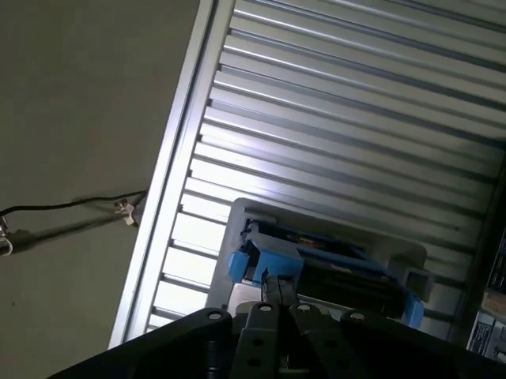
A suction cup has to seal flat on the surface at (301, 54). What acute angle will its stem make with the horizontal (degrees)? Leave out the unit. 90
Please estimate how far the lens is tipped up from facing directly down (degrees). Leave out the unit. 1
